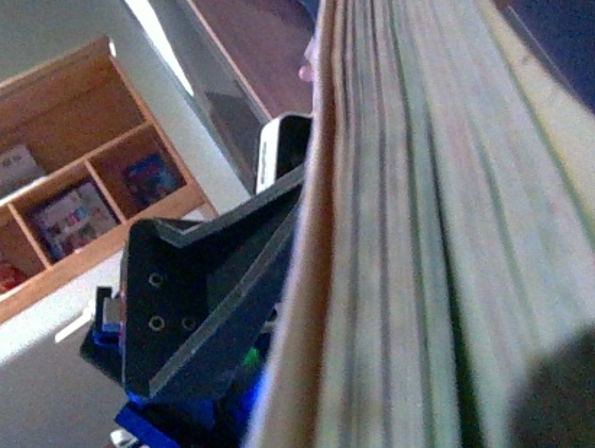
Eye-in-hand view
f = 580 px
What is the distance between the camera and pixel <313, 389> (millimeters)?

73 millimeters

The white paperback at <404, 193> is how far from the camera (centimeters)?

7.3 centimeters

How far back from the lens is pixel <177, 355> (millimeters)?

198 millimeters

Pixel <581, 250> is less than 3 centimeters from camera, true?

No

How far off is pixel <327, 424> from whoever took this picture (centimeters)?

7.0 centimeters

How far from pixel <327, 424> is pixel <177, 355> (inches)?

5.4 inches

